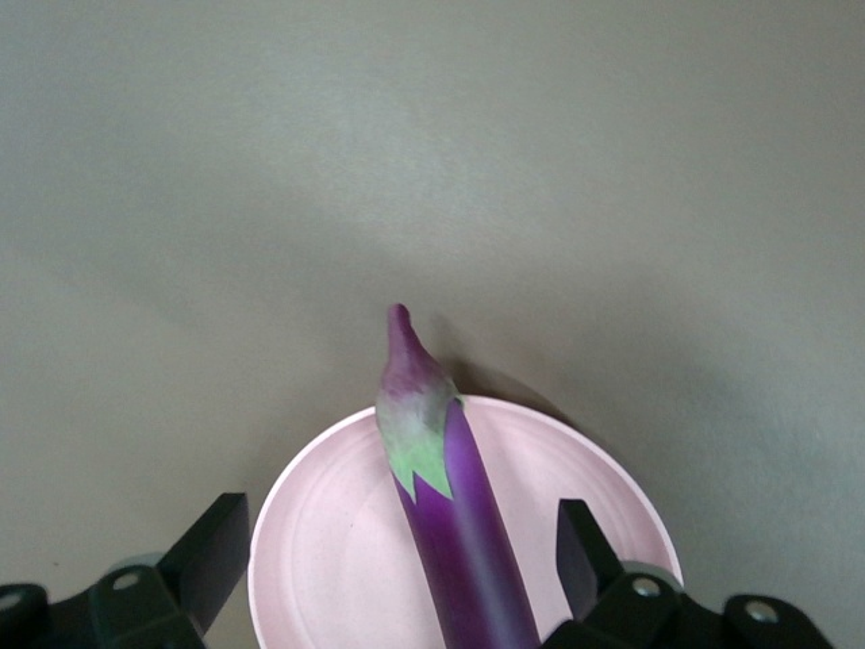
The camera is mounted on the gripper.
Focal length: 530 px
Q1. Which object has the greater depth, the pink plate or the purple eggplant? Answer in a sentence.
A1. The pink plate, it's more distant.

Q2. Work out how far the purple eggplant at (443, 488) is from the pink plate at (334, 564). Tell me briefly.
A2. Around 4.4 in, point to point.

